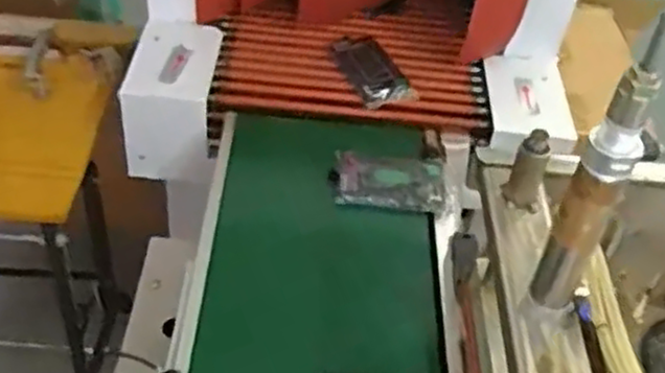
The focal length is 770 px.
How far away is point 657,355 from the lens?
84.9 cm

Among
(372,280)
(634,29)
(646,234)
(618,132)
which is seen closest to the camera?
(618,132)

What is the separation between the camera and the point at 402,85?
112.5 cm

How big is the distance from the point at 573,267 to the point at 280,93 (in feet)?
2.11

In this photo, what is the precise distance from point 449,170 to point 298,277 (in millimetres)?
292

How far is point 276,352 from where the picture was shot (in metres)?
1.19

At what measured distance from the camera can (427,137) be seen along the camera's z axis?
1.05 m

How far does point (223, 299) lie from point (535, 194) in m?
0.63

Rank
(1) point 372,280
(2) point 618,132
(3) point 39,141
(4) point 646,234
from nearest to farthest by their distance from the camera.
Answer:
(2) point 618,132, (4) point 646,234, (3) point 39,141, (1) point 372,280

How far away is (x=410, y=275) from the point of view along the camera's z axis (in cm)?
117.0

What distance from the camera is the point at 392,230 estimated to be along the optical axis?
1.16 metres

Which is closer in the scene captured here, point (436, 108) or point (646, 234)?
point (646, 234)

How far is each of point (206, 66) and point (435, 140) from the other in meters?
0.34

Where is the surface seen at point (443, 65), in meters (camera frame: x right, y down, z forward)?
(0.169, -0.184, 1.178)

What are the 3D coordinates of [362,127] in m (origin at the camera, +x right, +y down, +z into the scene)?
(0.043, -0.084, 1.110)

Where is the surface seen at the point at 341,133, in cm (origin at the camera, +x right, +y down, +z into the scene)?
(1.3, -7.7, 112.2)

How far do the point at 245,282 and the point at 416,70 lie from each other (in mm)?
418

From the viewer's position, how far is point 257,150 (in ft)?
3.69

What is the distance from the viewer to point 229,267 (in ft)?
3.88

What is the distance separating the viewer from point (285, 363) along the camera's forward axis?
1.19m

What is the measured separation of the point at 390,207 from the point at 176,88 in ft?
1.13

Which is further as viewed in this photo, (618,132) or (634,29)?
(634,29)

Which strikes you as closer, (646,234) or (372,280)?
(646,234)
